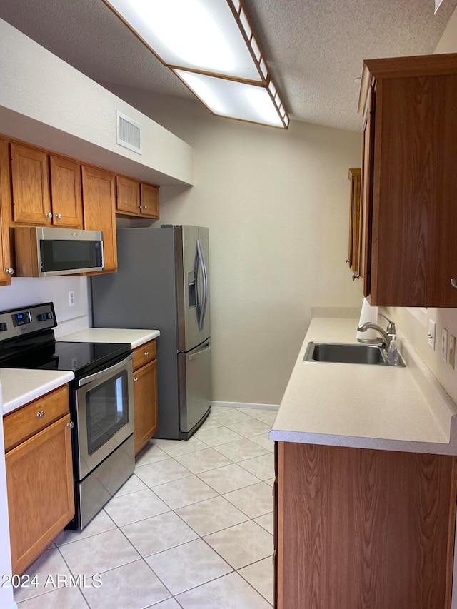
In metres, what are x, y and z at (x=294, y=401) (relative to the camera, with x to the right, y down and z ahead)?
(0.27, 0.39, 1.91)

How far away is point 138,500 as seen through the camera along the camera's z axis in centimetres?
282

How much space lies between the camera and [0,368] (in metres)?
2.46

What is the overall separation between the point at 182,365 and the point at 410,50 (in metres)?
2.53

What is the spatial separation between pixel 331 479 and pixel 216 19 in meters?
1.87

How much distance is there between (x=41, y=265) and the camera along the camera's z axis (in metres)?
2.40

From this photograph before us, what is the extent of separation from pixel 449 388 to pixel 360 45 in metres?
1.51

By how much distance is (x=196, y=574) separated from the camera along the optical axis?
7.13ft

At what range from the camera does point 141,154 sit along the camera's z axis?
3.14 metres

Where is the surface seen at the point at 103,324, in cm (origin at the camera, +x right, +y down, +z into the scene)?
(-99, 16, 376)

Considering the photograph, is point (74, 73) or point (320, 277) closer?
point (74, 73)

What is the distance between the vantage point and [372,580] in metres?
1.62

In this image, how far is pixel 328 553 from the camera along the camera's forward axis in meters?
1.65

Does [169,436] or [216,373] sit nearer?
[169,436]

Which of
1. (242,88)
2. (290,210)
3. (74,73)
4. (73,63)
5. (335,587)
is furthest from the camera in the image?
(290,210)

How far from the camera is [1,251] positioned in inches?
88.7

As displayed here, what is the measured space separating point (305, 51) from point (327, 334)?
179cm

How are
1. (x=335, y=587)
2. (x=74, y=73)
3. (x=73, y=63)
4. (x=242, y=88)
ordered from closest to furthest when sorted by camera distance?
1. (x=335, y=587)
2. (x=74, y=73)
3. (x=242, y=88)
4. (x=73, y=63)

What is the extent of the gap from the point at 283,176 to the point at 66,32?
1997mm

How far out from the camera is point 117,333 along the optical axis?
3520 millimetres

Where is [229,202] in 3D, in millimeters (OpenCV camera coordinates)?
(10, -910, 4242)

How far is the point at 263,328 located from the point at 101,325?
1.42 m

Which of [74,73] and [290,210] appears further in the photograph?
[290,210]
